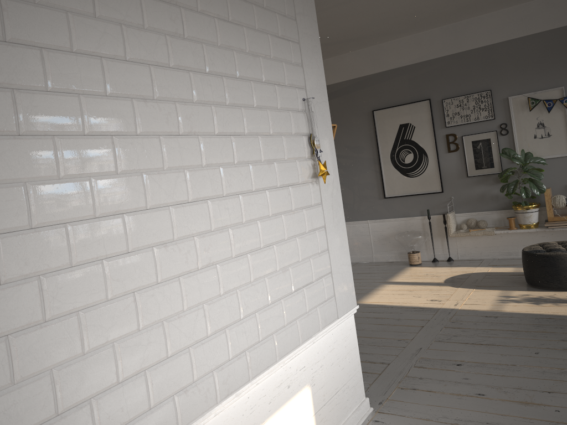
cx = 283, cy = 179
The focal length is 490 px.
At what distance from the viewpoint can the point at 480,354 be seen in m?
3.28

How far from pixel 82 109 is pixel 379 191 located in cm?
581

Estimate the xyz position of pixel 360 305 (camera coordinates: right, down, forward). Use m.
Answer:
(0.77, 1.26, 4.88)

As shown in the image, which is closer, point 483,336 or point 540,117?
point 483,336

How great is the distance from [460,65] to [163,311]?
5607 millimetres

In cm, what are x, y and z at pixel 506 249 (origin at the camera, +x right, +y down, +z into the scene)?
(275, 87, 604)

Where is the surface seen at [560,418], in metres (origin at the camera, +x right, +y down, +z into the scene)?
(1.36, 1.17, 2.40)

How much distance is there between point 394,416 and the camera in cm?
264

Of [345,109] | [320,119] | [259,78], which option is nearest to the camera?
[259,78]

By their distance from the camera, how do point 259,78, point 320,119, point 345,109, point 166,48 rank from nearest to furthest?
point 166,48
point 259,78
point 320,119
point 345,109

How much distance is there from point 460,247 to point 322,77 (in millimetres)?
4432

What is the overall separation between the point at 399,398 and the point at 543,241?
3871 millimetres

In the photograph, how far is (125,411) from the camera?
1.41 m

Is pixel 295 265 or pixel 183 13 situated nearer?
pixel 183 13

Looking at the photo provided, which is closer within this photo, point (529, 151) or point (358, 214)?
point (529, 151)

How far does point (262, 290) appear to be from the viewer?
201 centimetres

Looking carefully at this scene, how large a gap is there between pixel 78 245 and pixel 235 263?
2.24ft

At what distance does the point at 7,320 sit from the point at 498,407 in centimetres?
245

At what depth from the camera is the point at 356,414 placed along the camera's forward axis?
2.60 m

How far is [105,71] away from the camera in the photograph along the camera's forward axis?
4.89 feet

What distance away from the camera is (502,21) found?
5876 mm

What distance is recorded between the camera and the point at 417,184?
258 inches

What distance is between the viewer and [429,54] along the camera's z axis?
6.37 m
